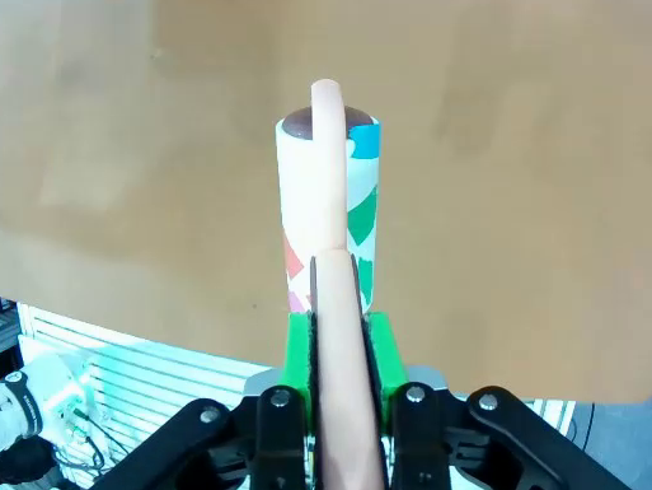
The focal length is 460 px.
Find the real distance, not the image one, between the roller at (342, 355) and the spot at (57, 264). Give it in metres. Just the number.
0.651

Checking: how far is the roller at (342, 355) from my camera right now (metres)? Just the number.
0.139

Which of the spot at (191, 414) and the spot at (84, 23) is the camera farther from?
spot at (84, 23)

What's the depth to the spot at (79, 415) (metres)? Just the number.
0.777

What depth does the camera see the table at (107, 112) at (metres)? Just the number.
0.551

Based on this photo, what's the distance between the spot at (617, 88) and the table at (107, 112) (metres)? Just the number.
0.597

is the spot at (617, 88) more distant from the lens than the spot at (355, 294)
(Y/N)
Y

